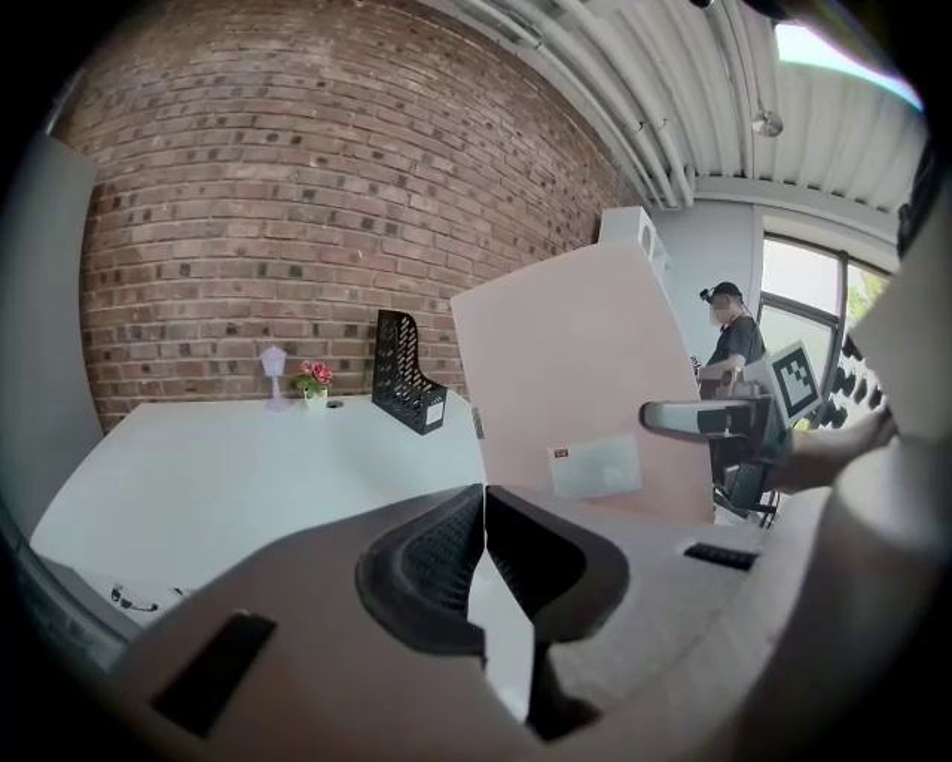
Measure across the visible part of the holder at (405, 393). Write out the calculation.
True size ≈ 31.9 cm
Edges: (406, 425), (414, 320)
Apparent size = √((414 − 406)² + (425 − 320)²) = 105 px
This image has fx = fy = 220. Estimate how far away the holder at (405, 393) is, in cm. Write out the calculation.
Distance = focal length × true size ÷ apparent size = 220 × 31.9 ÷ 105 = 66.8 cm
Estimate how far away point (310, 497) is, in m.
0.339
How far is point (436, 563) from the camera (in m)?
0.063
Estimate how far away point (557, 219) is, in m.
1.009
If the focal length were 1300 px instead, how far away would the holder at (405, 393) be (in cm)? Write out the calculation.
Distance = focal length × true size ÷ apparent size = 1300 × 31.9 ÷ 105 = 395.0 cm
